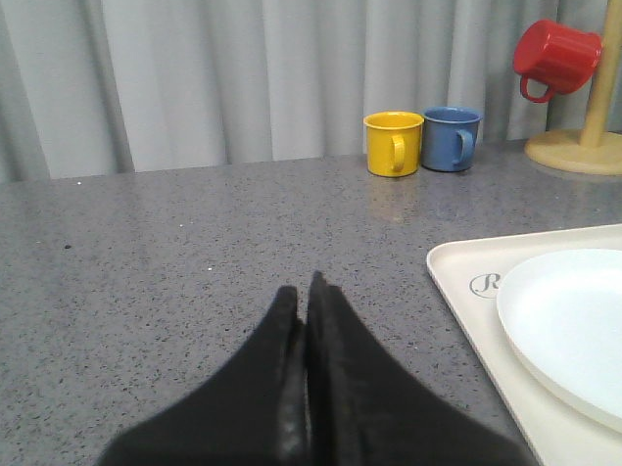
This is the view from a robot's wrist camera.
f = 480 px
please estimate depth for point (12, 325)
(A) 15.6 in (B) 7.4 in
(A) 15.6 in
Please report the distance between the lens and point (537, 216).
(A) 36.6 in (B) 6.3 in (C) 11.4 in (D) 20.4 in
(D) 20.4 in
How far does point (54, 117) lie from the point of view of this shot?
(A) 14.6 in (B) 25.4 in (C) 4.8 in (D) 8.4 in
(B) 25.4 in
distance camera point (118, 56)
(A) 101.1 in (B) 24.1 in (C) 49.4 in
(B) 24.1 in
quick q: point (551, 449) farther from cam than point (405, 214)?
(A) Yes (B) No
(B) No
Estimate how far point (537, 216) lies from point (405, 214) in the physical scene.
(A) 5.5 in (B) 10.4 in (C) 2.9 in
(A) 5.5 in
